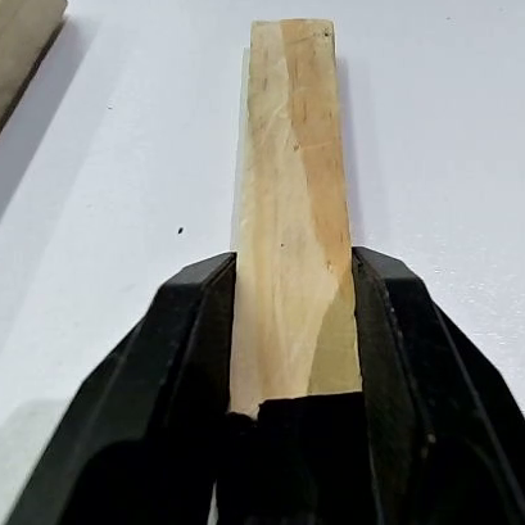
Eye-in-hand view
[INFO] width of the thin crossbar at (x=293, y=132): 29 mm
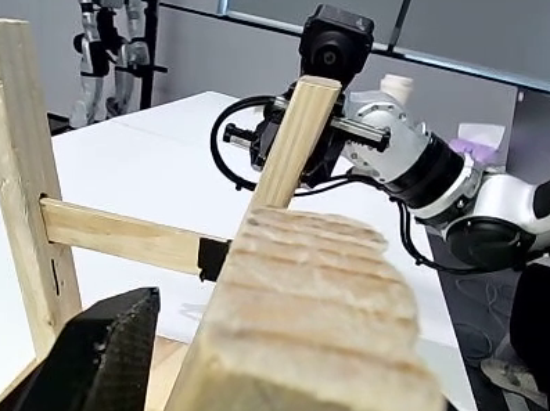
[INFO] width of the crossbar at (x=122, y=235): 22 mm
